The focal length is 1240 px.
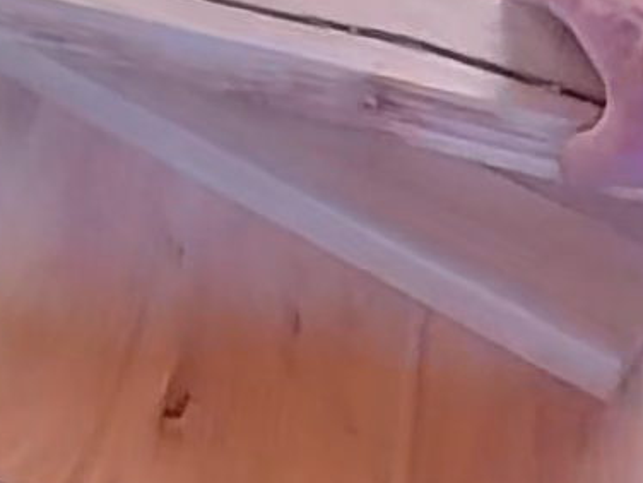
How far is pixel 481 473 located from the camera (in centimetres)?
60.5

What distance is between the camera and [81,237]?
681 millimetres

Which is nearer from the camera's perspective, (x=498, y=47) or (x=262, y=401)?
(x=498, y=47)

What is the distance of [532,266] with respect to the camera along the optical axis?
57.3 cm

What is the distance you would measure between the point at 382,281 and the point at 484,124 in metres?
0.107

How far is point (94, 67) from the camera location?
647mm

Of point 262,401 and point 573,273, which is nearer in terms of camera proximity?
point 573,273

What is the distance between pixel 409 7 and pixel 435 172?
83 mm

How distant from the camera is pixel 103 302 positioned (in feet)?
2.187

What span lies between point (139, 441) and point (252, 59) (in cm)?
19.8

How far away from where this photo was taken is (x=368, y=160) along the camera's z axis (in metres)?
0.622

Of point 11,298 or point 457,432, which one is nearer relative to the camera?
point 457,432

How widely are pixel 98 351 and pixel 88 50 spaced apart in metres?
0.157

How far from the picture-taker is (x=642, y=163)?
0.512m

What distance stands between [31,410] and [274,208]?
16.1 cm

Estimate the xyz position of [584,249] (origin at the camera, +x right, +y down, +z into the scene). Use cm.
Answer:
(12.3, 0.4, 58.1)

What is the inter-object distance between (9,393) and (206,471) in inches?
4.58

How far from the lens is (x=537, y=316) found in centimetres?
57.1

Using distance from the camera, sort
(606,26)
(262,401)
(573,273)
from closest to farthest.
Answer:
(606,26)
(573,273)
(262,401)

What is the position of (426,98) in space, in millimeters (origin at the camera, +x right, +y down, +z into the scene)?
(49, -67, 575)

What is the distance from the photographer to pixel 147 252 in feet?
2.192

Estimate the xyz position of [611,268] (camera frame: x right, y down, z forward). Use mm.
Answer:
(135, 12, 578)

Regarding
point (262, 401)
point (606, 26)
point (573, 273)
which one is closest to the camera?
point (606, 26)
